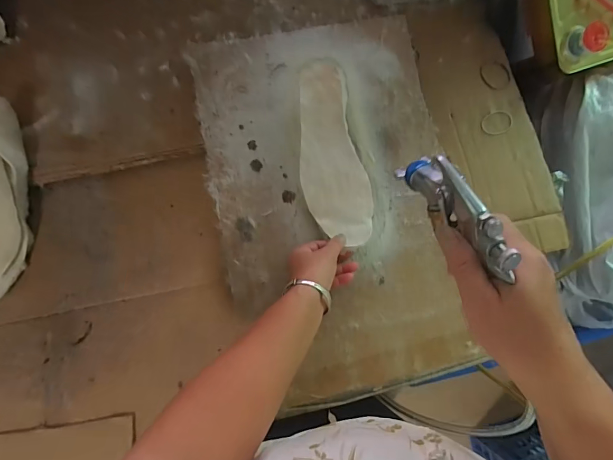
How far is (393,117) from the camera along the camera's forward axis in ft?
1.887

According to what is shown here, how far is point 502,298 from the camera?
0.784 ft

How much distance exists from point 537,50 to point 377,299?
51.6 centimetres

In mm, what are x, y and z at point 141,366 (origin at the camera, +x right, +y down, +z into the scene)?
(-223, 188, 537)

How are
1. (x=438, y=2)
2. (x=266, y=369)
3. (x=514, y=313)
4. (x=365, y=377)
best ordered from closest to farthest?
(x=514, y=313) → (x=266, y=369) → (x=365, y=377) → (x=438, y=2)

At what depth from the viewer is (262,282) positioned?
0.538 meters

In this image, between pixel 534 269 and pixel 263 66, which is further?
pixel 263 66

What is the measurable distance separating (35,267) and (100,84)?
28.9 cm

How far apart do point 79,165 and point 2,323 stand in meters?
0.237

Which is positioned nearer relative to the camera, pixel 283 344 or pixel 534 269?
pixel 534 269

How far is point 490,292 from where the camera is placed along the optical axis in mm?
243

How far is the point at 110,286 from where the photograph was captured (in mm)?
551

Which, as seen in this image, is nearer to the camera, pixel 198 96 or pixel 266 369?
pixel 266 369

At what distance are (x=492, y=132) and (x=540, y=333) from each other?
45.3 centimetres

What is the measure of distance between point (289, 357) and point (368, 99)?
0.405 metres

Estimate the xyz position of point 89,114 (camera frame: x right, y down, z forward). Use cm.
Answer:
(-32.6, -17.5, 60.1)

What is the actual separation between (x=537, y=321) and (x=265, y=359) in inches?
9.43

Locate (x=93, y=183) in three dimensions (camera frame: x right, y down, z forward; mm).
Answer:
(-308, -68, 577)

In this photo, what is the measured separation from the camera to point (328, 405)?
51.1cm

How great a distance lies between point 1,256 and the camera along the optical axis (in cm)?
53.5

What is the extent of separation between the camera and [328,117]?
0.559 m

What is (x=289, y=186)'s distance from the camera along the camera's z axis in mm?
561

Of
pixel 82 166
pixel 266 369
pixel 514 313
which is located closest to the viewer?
pixel 514 313
